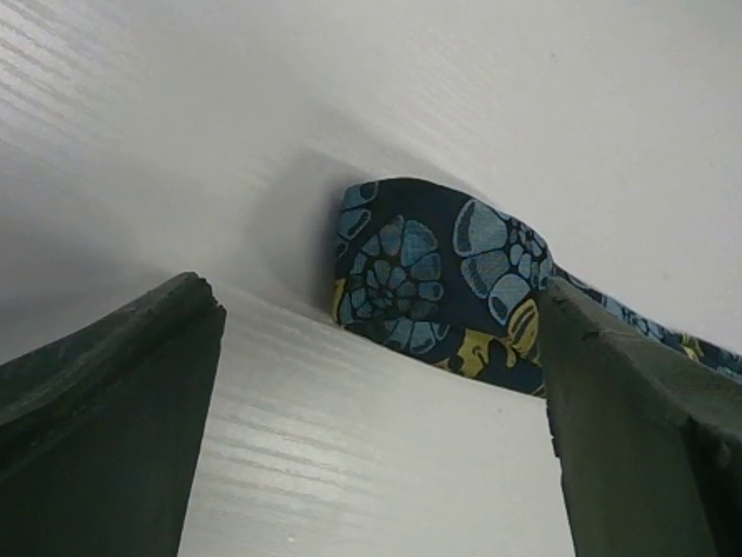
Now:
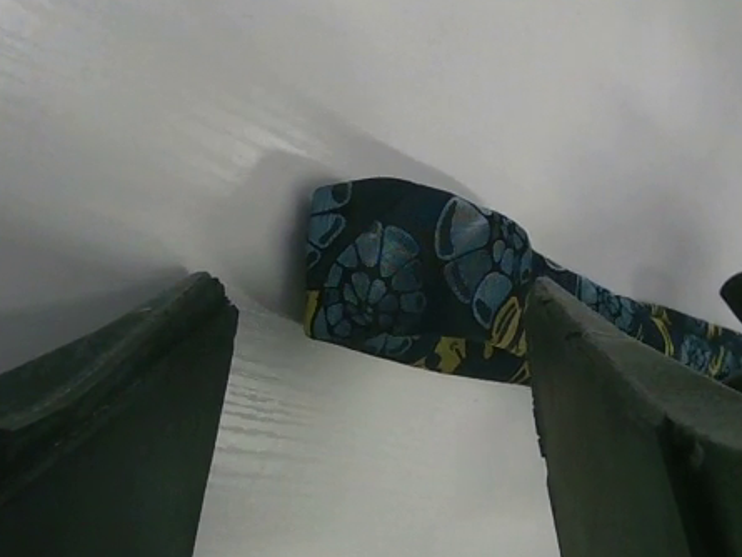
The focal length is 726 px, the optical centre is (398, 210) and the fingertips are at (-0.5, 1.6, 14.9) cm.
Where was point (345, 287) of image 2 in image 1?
[368, 274]
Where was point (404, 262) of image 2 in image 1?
[423, 254]
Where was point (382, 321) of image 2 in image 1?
[401, 305]
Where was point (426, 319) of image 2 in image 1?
[442, 307]
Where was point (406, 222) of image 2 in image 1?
[426, 218]
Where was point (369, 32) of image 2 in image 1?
[399, 50]
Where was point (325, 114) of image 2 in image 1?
[357, 122]
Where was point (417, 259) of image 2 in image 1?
[436, 252]
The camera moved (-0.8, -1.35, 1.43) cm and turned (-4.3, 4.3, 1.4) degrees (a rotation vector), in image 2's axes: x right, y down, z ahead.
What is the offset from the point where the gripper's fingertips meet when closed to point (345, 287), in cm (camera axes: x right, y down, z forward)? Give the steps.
Same point in image 1: (368, 274)
Lens distortion: small
Corrected for the turn = (368, 274) rotated by (4.3, -4.3, -1.4) degrees = (314, 221)
Disparity in y = 221 - 287 = -66 px
Pixels from centre = 221 - 210 = 11 px
Depth = (focal length * move down - pixels from centre * move ahead) / disparity = (726 * (-1.35) - 11 * 1.43) / (-66) = (-980.1 - 15.73) / (-66) = -995.83 / (-66) = 15.1 cm
Right of the camera = (x - centre x) * depth / focal length = (345 - 398) * 15.1 / 726 = -1.1 cm
Down from the camera = (y - centre y) * depth / focal length = (287 - 210) * 15.1 / 726 = 1.6 cm
From the fingertips = (right, down, depth) - fingertips = (-1.1, 1.6, 15.1) - (-0.5, 1.6, 14.9) = (-0.6, 0.0, 0.2) cm
Would closing now pinch that exact spot? yes
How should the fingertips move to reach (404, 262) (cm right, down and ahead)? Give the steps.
Same point in image 1: (423, 254)
Lens distortion: small
Corrected for the turn = (423, 254) rotated by (4.3, -4.3, -1.4) degrees = (369, 199)
Disparity in y = 199 - 262 = -63 px
Pixels from centre = 199 - 210 = -11 px
Depth = (focal length * move down - pixels from centre * move ahead) / disparity = (726 * (-1.35) - (-11) * 1.43) / (-63) = (-980.1 - (-15.73)) / (-63) = -964.37 / (-63) = 15.3 cm
Right of the camera = (x - centre x) * depth / focal length = (404 - 398) * 15.3 / 726 = 0.1 cm
Down from the camera = (y - centre y) * depth / focal length = (262 - 210) * 15.3 / 726 = 1.1 cm
From the fingertips = (right, down, depth) - fingertips = (0.1, 1.1, 15.3) - (-0.5, 1.6, 14.9) = (0.6, -0.5, 0.4) cm
Would closing now pinch that exact spot? maybe
